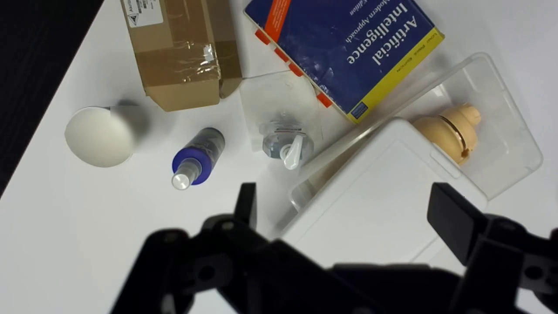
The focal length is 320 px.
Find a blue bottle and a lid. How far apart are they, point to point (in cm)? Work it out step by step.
Blue bottle: at (196, 158), depth ≈ 41.5 cm
Lid: at (99, 133), depth ≈ 42.8 cm
Difference across the image ≈ 13.8 cm
Depth difference = 42.8 - 41.5 = 1.3 cm
Straight-line distance = sqrt(difference across the image^2 + depth difference^2) = sqrt(13.8^2 + 1.3^2) = 13.9 cm
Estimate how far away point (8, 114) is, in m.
1.33
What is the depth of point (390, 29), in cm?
48.0
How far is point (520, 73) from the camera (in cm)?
54.6
